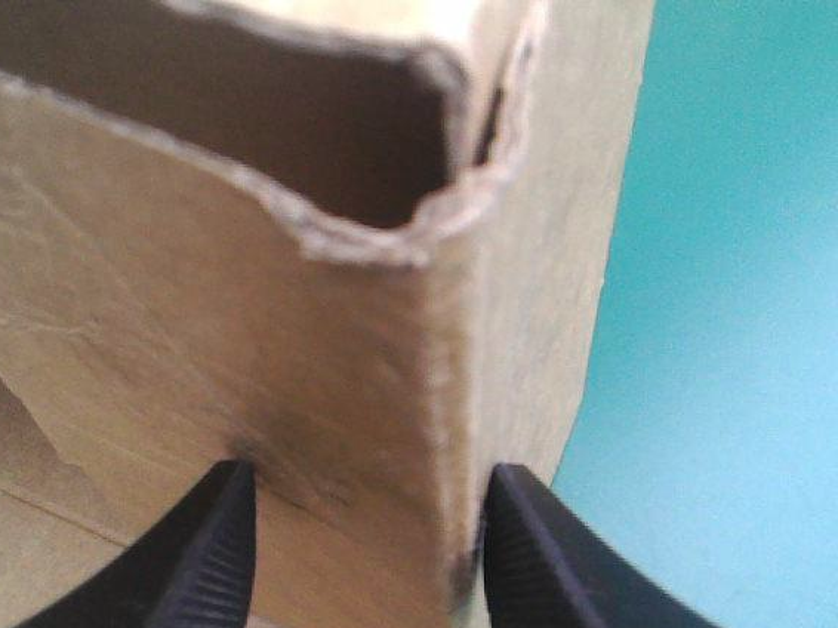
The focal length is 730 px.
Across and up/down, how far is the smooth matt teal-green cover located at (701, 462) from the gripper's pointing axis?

Right by 100 mm, down by 45 mm

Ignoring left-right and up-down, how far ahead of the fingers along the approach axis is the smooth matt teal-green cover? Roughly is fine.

About 89 mm

